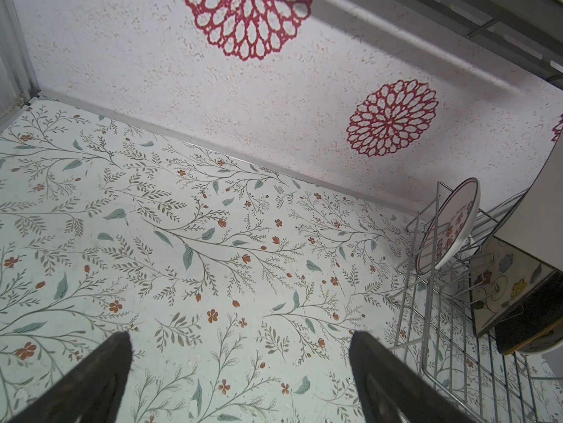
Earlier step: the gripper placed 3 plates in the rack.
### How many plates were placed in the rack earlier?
The gripper placed 3 plates in the rack.

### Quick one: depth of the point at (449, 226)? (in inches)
21.1

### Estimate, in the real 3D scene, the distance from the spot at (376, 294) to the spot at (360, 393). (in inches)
16.6

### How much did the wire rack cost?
Can't tell from a photo.

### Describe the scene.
A pale surface with a leaf and flower print lies in front of a white wall decorated with red flower-like medallions. On the right, a metal wire rack holds some dishes, and two dark gripper fingers show at the bottom.

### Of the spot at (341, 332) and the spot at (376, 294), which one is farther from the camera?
spot at (376, 294)

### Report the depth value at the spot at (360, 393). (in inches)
4.0

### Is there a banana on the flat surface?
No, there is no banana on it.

